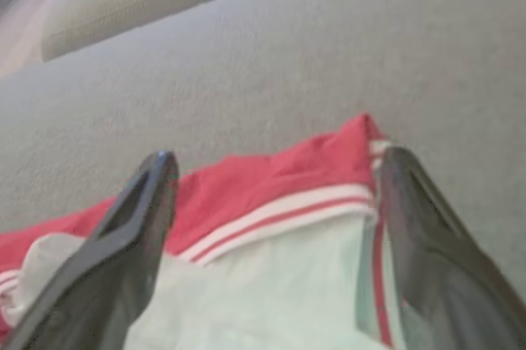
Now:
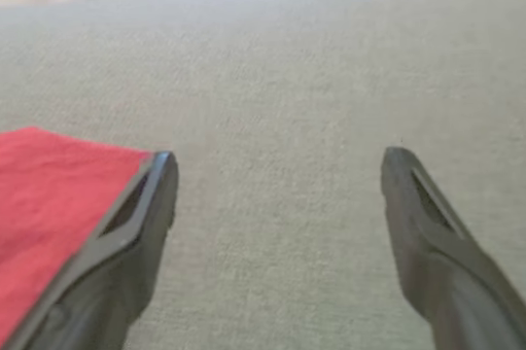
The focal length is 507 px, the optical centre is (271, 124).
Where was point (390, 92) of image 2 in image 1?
[325, 72]
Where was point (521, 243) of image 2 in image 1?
[486, 200]
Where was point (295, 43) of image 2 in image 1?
[226, 50]
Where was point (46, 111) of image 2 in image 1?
out of view
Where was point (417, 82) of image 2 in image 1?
[352, 54]
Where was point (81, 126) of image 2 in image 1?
[26, 198]
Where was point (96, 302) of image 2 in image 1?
on the gripper
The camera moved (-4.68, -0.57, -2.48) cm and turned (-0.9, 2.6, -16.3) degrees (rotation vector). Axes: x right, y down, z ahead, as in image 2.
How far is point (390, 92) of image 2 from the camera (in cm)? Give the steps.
Match in image 1: (325, 72)
Lens distortion: small
With the camera's turn undone = (325, 72) rotated by (0.9, -2.6, 16.3) degrees = (316, 78)
Shift in x = 316 − 390 = -74 px
Pixels from centre = 316 − 271 = 45 px
Depth = (focal length × move right − pixels from centre × move ahead) / shift = (507 × (-4.68) − 45 × (-2.48)) / (-74) = (-2372.76 − (-111.6)) / (-74) = -2261.16 / (-74) = 30.6 cm
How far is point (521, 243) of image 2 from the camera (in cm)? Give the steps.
Match in image 1: (486, 200)
Lens distortion: small
With the camera's turn undone = (486, 200) rotated by (0.9, -2.6, 16.3) degrees = (431, 244)
Shift in x = 431 − 521 = -90 px
Pixels from centre = 431 − 271 = 160 px
Depth = (focal length × move right − pixels from centre × move ahead) / shift = (507 × (-4.68) − 160 × (-2.48)) / (-90) = (-2372.76 − (-396.8)) / (-90) = -1975.96 / (-90) = 22.0 cm
